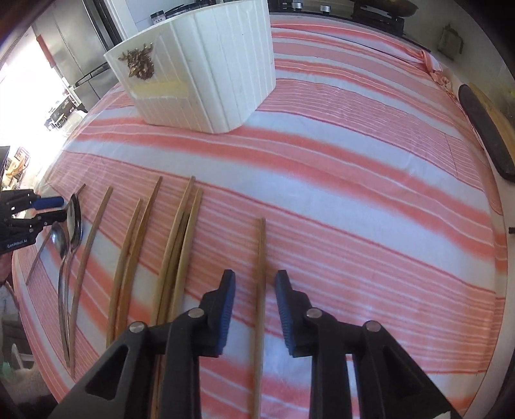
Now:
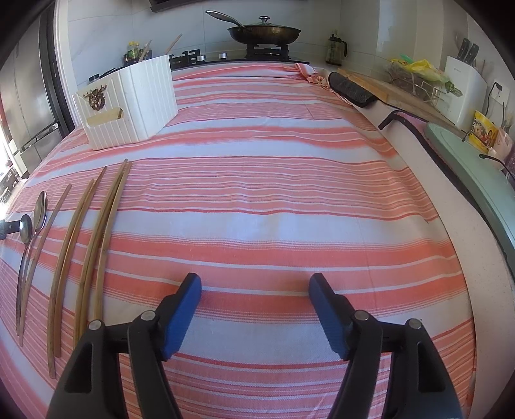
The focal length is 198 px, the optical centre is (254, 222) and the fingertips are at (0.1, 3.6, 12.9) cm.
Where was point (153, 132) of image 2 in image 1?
[238, 121]
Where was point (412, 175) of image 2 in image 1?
out of view
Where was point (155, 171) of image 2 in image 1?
[243, 229]
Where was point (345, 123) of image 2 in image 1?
[485, 202]
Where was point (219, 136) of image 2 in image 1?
[346, 179]
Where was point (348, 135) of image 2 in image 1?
[486, 232]
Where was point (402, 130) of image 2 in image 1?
out of view
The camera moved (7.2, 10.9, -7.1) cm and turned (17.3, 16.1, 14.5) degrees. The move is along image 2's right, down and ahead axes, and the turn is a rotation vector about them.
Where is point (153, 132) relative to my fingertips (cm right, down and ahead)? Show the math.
Same point in image 1: (238, 121)
Lens distortion: too large to triangulate
Depth by eye ≈ 25.3 cm
Right of the camera ≈ -15.5 cm
Down from the camera ≈ -13.9 cm
From the fingertips = (right, down, depth) - fingertips = (-15.5, -13.9, 25.3) - (0.1, 3.6, 12.9) = (-15.6, -17.5, 12.4) cm
Would the fingertips close on that exact spot? no
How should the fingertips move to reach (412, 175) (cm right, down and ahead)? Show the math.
Same point in image 1: out of view, so can't triangulate
Depth by eye ≈ 17.3 cm
Right of the camera ≈ 18.6 cm
Down from the camera ≈ -5.6 cm
From the fingertips = (right, down, depth) - fingertips = (18.6, -5.6, 17.3) - (0.1, 3.6, 12.9) = (18.5, -9.2, 4.4) cm
Would the fingertips close on that exact spot? no
